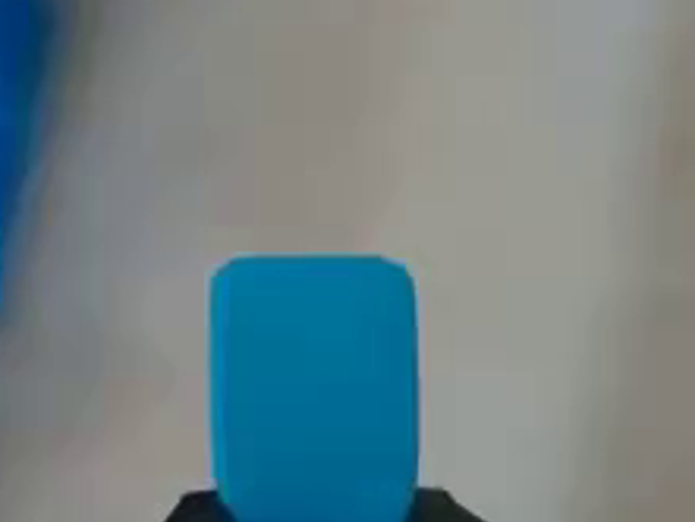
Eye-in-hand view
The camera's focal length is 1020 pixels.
- how far is point (489, 360) from point (250, 39) in real life
- 91 millimetres
- How much distance separates the camera from point (687, 111)?
- 178 millimetres
- Check which of point (410, 407) and point (250, 39) is farther from the camera.
- Point (250, 39)
